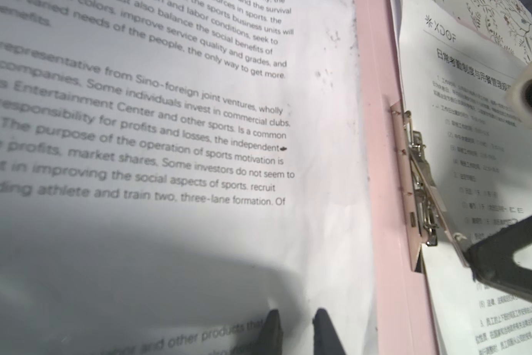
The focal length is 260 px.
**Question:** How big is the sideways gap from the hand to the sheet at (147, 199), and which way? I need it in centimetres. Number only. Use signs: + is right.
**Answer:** -5

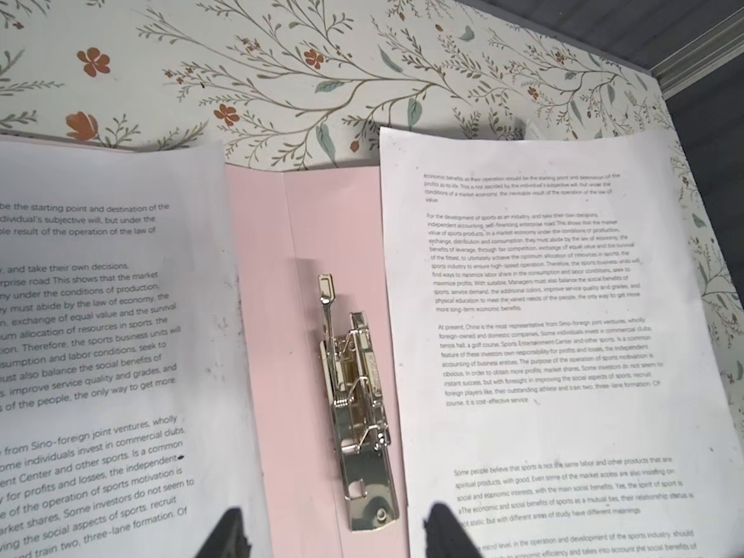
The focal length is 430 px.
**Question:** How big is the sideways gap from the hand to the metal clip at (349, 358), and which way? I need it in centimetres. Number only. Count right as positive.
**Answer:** 1

